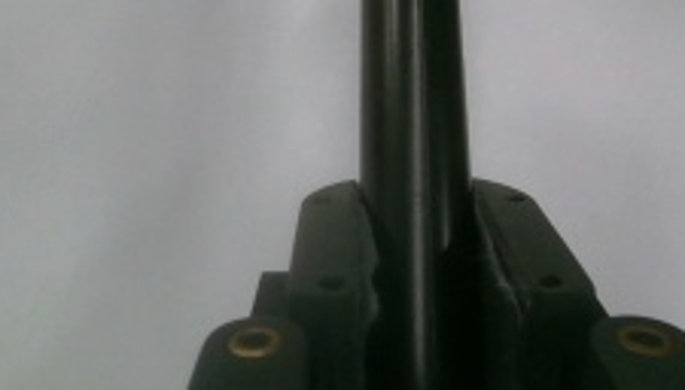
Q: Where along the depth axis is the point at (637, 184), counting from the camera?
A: Roughly 180 millimeters from the viewpoint.
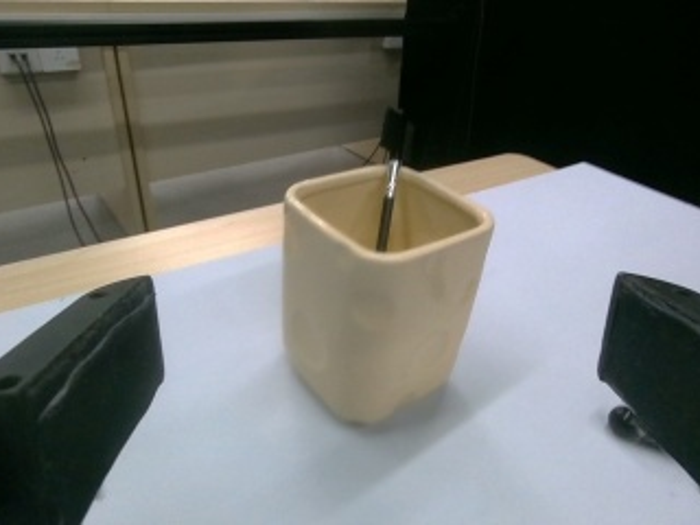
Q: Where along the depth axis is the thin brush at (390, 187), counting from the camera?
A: Roughly 257 millimeters from the viewpoint.
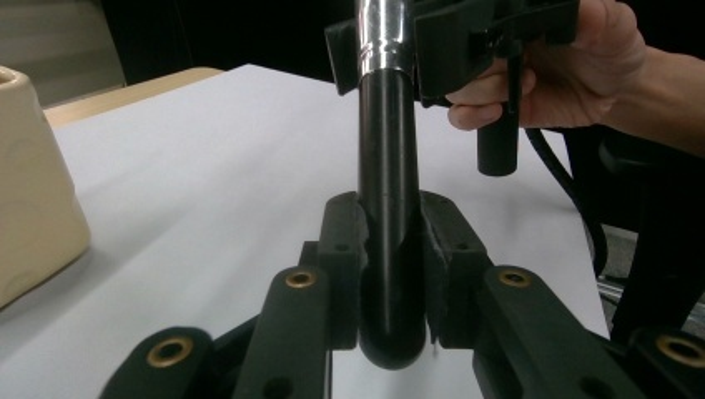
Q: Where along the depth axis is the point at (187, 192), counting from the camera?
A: Roughly 290 millimeters from the viewpoint.
